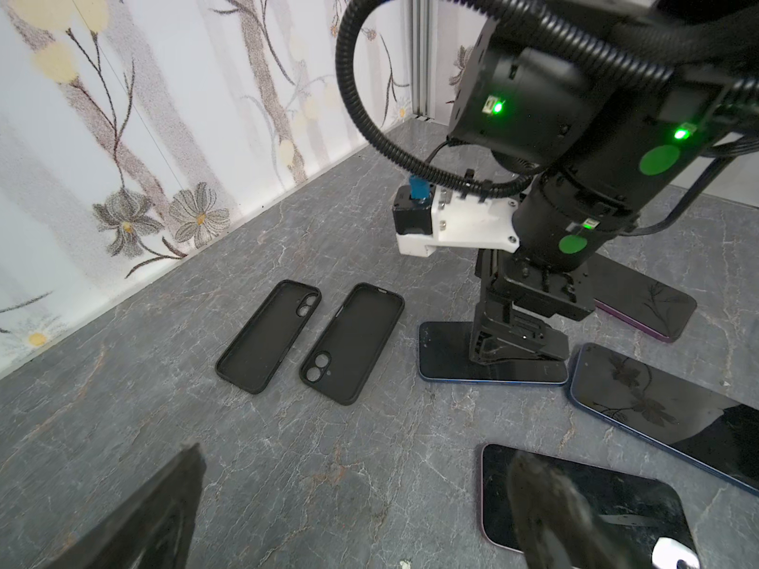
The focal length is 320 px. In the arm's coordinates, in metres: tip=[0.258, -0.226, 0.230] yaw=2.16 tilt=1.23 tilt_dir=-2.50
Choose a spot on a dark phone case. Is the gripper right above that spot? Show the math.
Dark phone case: at (247, 364)
Going straight down, the gripper lands at: (391, 553)
Error right in the picture ~ -0.159 m
Error up in the picture ~ 0.172 m
Picture right, in the arm's axes = (cos(yaw), sin(yaw)) = (cos(2.16), sin(2.16)) = (-0.556, 0.831)
Picture up, in the arm's axes = (-sin(yaw), cos(yaw)) = (-0.831, -0.556)
Move = error right * picture right + error up * picture up = -0.159 * (-0.556, 0.831) + 0.172 * (-0.831, -0.556) = (-0.055, -0.228) m
Target = tip + move = (0.258, -0.226) + (-0.055, -0.228) = (0.203, -0.454) m
Length of the move = sqrt((-0.055)**2 + (-0.228)**2) = 0.235 m
Lined up (within 0.02 m)? 0.235 >= 0.02, so no
